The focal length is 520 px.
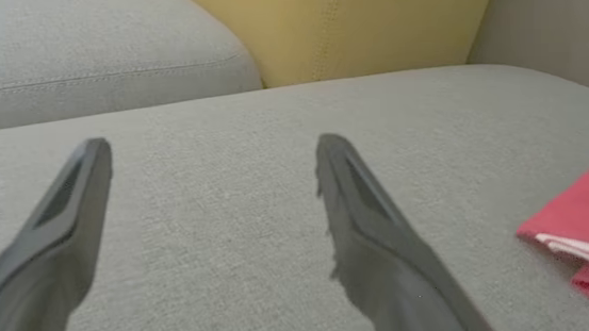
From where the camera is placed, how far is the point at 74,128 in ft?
1.167

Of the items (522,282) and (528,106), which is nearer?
(522,282)

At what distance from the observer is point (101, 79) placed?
519 mm

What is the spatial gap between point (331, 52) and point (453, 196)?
34.2 cm

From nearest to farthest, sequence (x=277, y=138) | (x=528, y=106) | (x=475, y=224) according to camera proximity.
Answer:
(x=475, y=224), (x=277, y=138), (x=528, y=106)

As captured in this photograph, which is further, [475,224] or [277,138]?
[277,138]

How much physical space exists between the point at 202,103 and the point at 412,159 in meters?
0.166

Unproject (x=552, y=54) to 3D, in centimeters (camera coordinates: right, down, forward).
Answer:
(34.5, -15.2, 74.6)

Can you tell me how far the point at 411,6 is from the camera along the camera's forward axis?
0.656 metres

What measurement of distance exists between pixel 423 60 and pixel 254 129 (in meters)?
0.415

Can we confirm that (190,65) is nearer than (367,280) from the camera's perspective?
No

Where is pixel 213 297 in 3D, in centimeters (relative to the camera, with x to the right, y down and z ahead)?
(-3.7, 6.0, 24.1)

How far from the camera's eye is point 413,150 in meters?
0.391

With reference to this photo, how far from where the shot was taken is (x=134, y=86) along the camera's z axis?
539mm

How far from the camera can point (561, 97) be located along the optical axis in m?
0.565

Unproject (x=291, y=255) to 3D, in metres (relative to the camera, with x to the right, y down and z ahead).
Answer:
(-0.003, 0.045, 0.273)

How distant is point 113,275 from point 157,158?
108 millimetres

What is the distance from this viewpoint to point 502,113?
19.29 inches

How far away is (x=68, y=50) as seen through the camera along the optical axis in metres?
0.517

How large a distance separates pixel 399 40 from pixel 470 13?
0.433 ft

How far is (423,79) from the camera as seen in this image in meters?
0.553

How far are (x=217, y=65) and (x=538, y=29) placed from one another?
44.8 centimetres

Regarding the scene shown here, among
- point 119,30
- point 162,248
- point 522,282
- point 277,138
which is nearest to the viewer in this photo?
point 162,248
